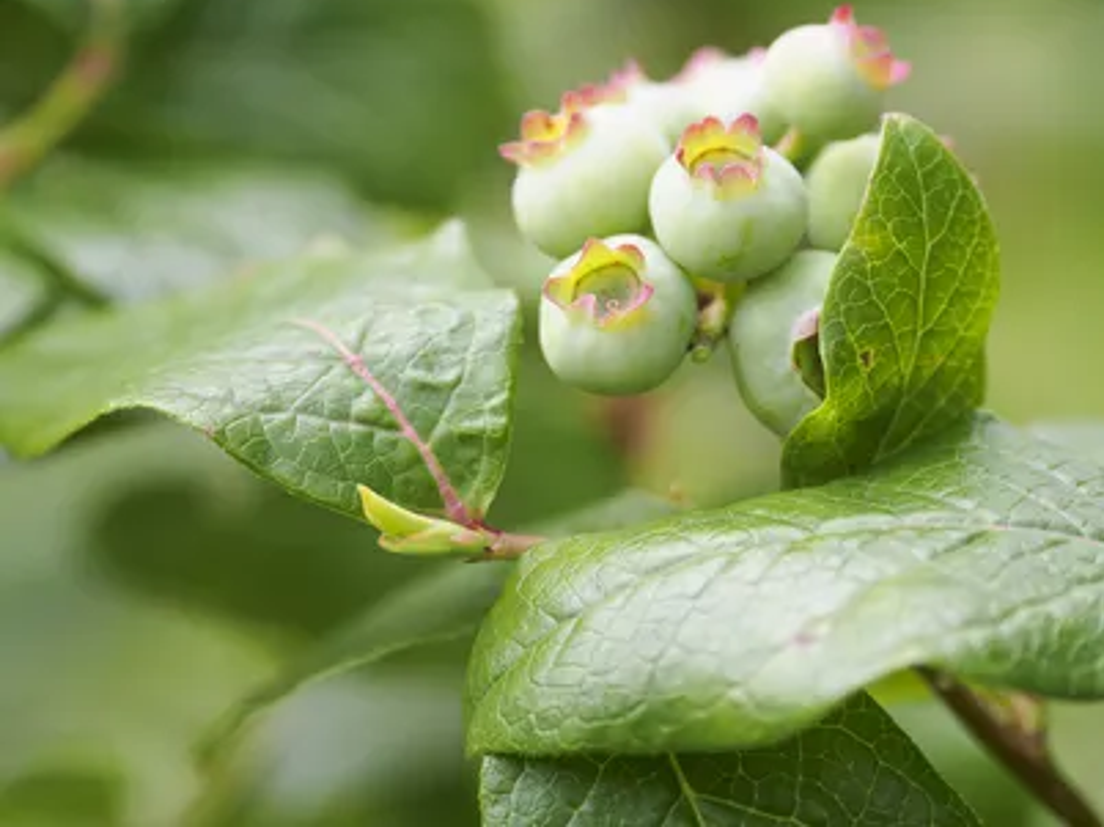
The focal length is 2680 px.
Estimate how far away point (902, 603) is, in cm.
13.3
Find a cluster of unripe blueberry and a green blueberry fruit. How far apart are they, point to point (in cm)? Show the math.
Cluster of unripe blueberry: pixel (704, 210), depth ≈ 15.0 cm
Green blueberry fruit: pixel (778, 339), depth ≈ 15.4 cm
Offset across the image ≈ 0.8 cm
Depth offset = 15.4 − 15.0 = 0.4 cm
Straight-line distance = √(offset across the image² + depth offset²) = √(0.8² + 0.4²) = 0.9 cm
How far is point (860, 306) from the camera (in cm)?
15.0
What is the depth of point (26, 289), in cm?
19.9
